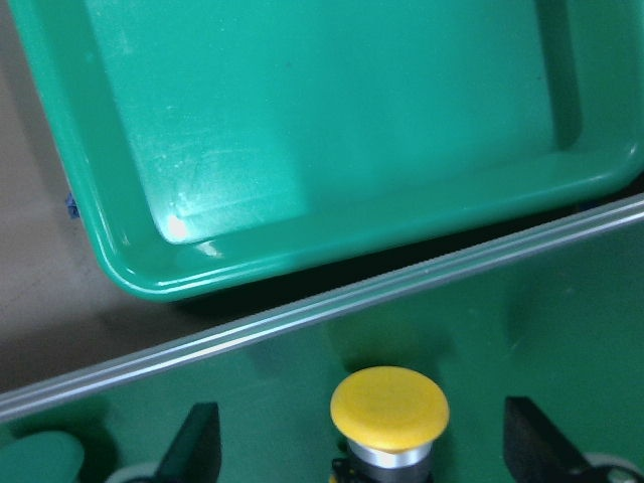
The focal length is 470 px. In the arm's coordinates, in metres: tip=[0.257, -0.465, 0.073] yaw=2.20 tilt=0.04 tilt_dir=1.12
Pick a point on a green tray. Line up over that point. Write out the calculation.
Green tray: pixel (252, 140)
Spot straight below the gripper: (357, 402)
Offset right in the picture ~ -0.042 m
Offset up in the picture ~ 0.096 m
Picture right, in the arm's axes = (cos(yaw), sin(yaw)) = (cos(2.20), sin(2.20)) = (-0.589, 0.808)
Picture up, in the arm's axes = (-sin(yaw), cos(yaw)) = (-0.808, -0.589)
Move = offset right * picture right + offset up * picture up = -0.042 * (-0.589, 0.808) + 0.096 * (-0.808, -0.589) = (-0.053, -0.090) m
New position = tip + move = (0.257, -0.465) + (-0.053, -0.090) = (0.204, -0.555) m
Length of the move = sqrt((-0.053)**2 + (-0.090)**2) = 0.104 m
Lined up before the move (within 0.02 m)? 0.104 >= 0.02, so no
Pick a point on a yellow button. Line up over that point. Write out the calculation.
Yellow button: pixel (392, 410)
Spot straight below the gripper: (357, 402)
Offset right in the picture ~ 0.012 m
Offset up in the picture ~ -0.002 m
Picture right, in the arm's axes = (cos(yaw), sin(yaw)) = (cos(2.20), sin(2.20)) = (-0.589, 0.808)
Picture up, in the arm's axes = (-sin(yaw), cos(yaw)) = (-0.808, -0.589)
Move = offset right * picture right + offset up * picture up = 0.012 * (-0.589, 0.808) + (-0.002) * (-0.808, -0.589) = (-0.005, 0.011) m
New position = tip + move = (0.257, -0.465) + (-0.005, 0.011) = (0.252, -0.454) m
Length of the move = sqrt((-0.005)**2 + 0.011**2) = 0.012 m
Lined up before the move (within 0.02 m)? 0.012 < 0.02, so yes
